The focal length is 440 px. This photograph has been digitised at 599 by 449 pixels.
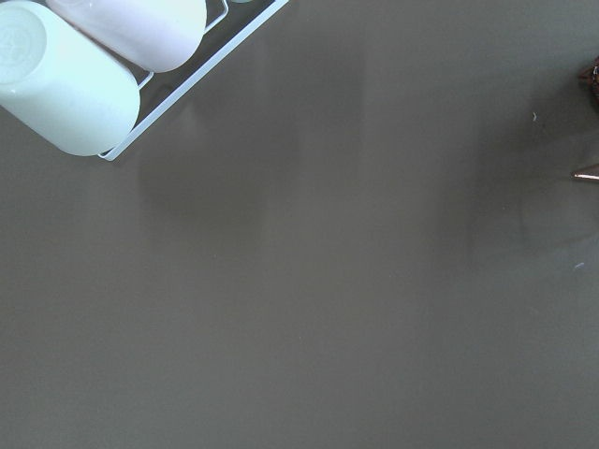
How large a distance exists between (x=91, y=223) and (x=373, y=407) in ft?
0.980

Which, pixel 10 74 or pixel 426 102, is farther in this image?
pixel 426 102

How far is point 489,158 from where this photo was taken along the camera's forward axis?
1.275ft

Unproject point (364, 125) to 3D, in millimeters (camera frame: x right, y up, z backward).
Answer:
(58, 91, -392)

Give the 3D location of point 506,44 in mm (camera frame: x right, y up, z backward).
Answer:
(188, 166, -395)

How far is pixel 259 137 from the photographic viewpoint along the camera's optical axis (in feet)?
1.291

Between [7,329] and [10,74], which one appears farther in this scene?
[7,329]

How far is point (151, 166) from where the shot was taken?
0.394 m

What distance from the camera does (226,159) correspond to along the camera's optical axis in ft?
1.289

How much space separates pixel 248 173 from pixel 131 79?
0.125 m

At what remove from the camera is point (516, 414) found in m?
0.375

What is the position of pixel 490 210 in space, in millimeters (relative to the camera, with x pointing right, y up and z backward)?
(169, 14, -386)

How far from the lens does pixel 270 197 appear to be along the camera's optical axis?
0.390 m

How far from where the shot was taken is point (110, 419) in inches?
15.00

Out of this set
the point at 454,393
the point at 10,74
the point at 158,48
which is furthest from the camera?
the point at 454,393

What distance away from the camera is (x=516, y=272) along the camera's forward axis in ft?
1.255

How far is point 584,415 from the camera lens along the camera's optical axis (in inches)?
14.74

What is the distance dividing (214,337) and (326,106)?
0.752 ft

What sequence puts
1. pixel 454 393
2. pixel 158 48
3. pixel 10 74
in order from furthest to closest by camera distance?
pixel 454 393 → pixel 158 48 → pixel 10 74

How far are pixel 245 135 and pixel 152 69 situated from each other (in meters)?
0.102

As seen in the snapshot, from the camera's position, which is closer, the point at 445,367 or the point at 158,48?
the point at 158,48

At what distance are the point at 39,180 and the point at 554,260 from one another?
0.466 metres
